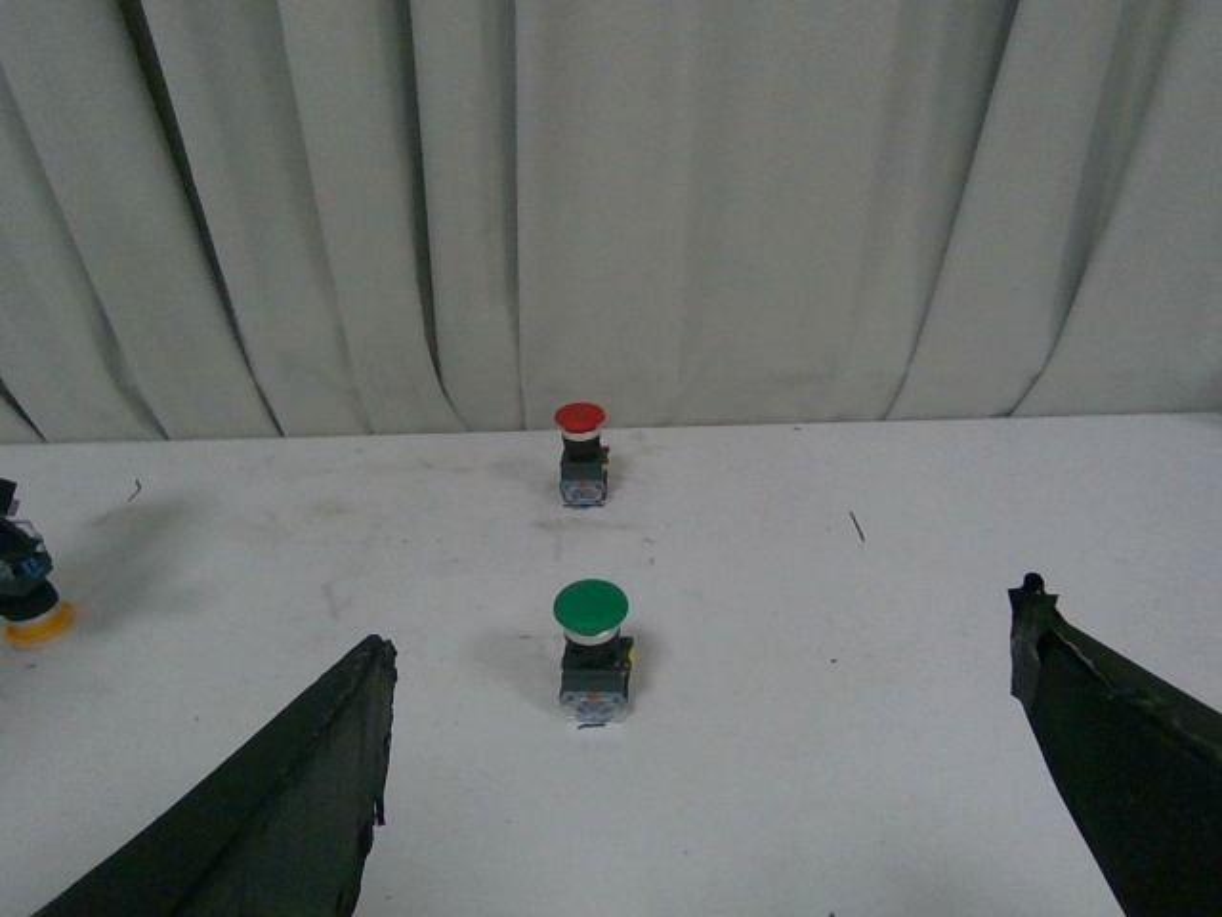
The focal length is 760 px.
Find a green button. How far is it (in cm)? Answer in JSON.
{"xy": [592, 606], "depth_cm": 38.8}
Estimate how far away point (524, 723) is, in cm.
41.9
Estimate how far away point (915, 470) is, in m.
0.633
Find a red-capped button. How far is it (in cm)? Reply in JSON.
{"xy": [579, 419], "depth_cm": 57.0}
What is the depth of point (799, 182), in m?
0.566
